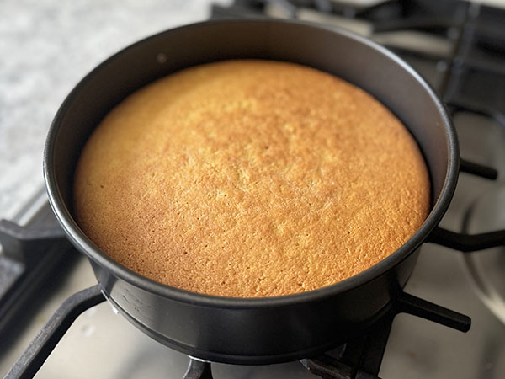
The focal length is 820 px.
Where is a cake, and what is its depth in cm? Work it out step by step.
Pixel: (250, 181)
Edge pixels: (76, 181), (427, 178)
Apparent size = sqrt((427 - 76)**2 + (181 - 178)**2) = 351 px
Real size ~ 21.3 cm
Depth = focal length * real size / apparent size = 820 * 21.3 / 351 = 49.8 cm
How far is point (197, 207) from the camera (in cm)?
48.0
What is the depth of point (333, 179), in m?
0.499
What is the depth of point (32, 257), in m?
0.512
